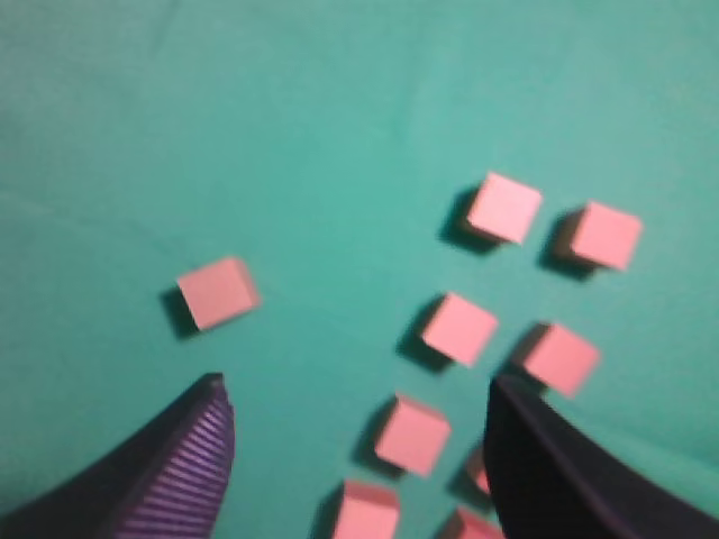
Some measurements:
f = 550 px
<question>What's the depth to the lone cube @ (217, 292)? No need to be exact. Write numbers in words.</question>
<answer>Two hundred eighty-nine millimetres.</answer>
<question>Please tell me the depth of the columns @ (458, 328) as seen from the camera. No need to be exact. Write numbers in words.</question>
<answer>Two hundred ninety-two millimetres.</answer>
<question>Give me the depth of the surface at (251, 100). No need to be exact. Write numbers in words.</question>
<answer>Three hundred twenty-three millimetres.</answer>
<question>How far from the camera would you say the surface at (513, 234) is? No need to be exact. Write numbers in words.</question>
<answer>Two hundred ninety-seven millimetres.</answer>
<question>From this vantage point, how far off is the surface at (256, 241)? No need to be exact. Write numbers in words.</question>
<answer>Three hundred twenty-one millimetres.</answer>
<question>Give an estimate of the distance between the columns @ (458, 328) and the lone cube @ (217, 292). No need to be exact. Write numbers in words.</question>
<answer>One hundred twenty-nine millimetres.</answer>
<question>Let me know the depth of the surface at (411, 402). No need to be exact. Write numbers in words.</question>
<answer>Three hundred eight millimetres.</answer>
